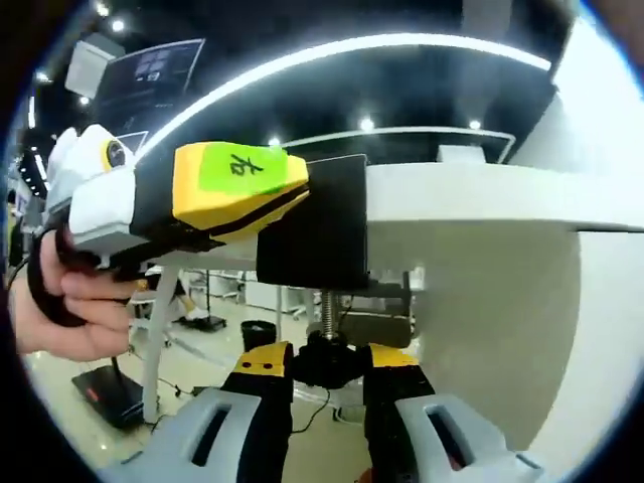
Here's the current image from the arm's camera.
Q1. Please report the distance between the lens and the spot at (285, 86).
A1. It's 2210 mm away.

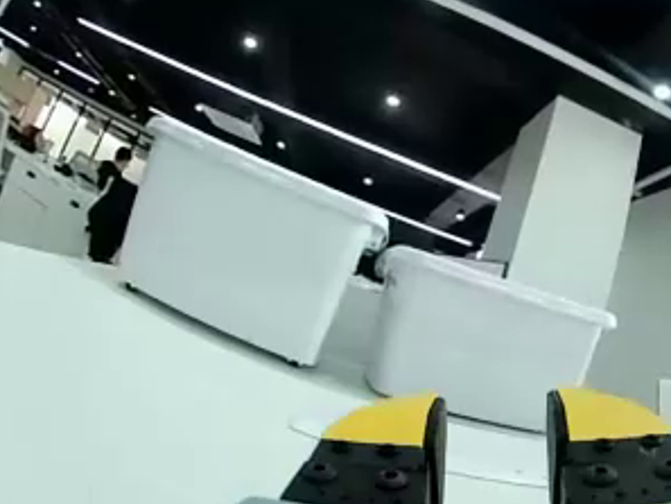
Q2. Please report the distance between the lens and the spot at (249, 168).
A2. It's 728 mm away.

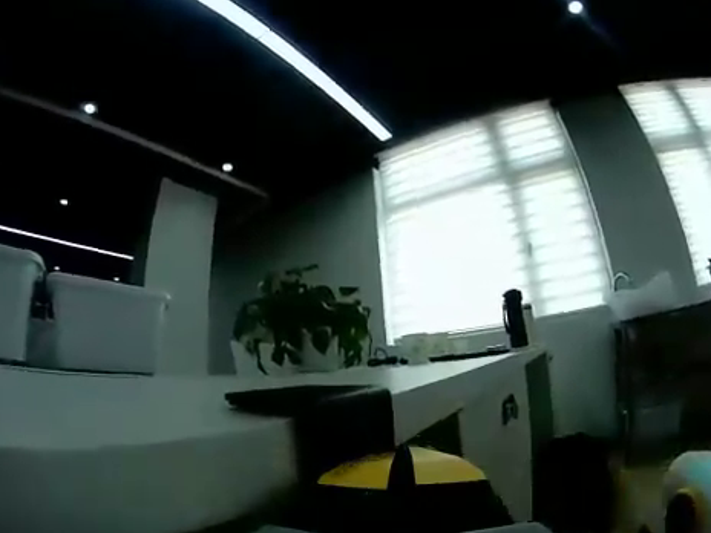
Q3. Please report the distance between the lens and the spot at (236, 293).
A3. It's 3820 mm away.

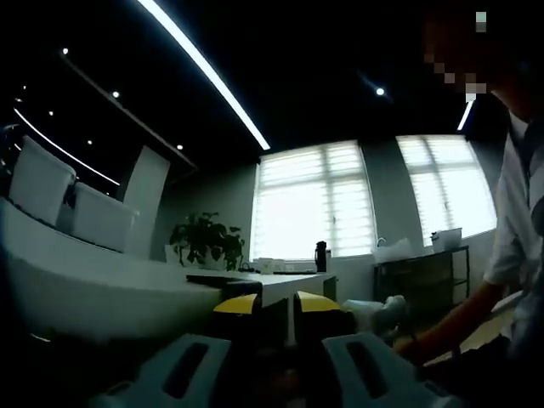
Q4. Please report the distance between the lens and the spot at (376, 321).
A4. It's 144 mm away.

